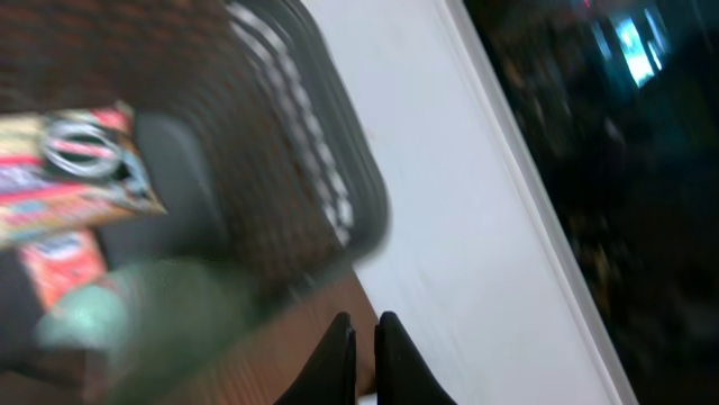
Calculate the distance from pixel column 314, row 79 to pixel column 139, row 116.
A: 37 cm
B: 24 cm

B

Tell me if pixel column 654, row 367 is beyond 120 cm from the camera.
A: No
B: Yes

B

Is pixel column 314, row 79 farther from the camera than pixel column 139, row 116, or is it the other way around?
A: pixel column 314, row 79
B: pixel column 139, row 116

B

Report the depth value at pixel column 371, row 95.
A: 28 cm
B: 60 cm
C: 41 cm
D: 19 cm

B

